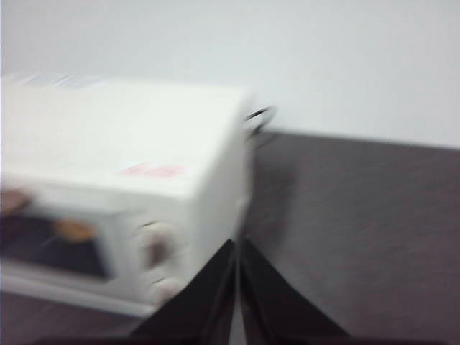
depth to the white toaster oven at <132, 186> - 0.252 meters
